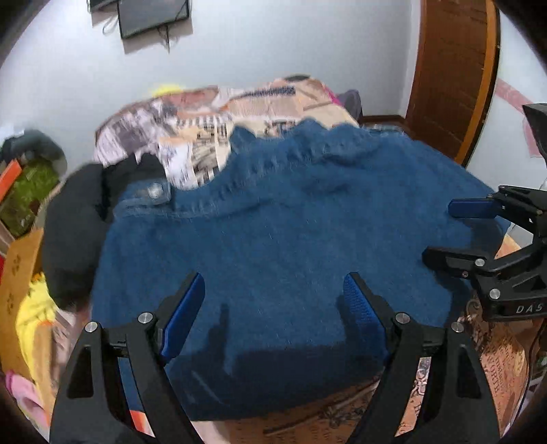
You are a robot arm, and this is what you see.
(1) I'd like to know the distance between the large blue denim garment at (274, 232) and the patterned bedspread at (212, 113). In inches, please. Answer in a sentence.
Solution: The Euclidean distance from the large blue denim garment at (274, 232) to the patterned bedspread at (212, 113) measures 18.1 inches.
(2) From the camera, how far is pixel (365, 140) in inches? Answer in a sentence.
Solution: Pixel (365, 140) is at a depth of 8.5 inches.
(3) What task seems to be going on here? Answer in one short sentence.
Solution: Robot grippers seem to be handling or folding a piece of blue fabric.
(4) Hey, which is nearer the camera, the patterned bedspread at (212, 113) or the large blue denim garment at (274, 232)? Answer in a sentence.
Solution: Weighing the patterned bedspread at (212, 113) against the large blue denim garment at (274, 232) for camera distance, the nearer is the large blue denim garment.
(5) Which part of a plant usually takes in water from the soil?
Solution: The roots
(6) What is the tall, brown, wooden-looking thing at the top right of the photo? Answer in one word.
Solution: Door
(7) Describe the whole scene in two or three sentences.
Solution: A large piece of dark blue fabric is spread over a surface with a patterned cover, with black gripper fingers reaching in from the bottom and another black mechanical device at the right. More fabric items, some black and some yellow, lie off to the left. A pale wall and a brown wooden door are in the background.
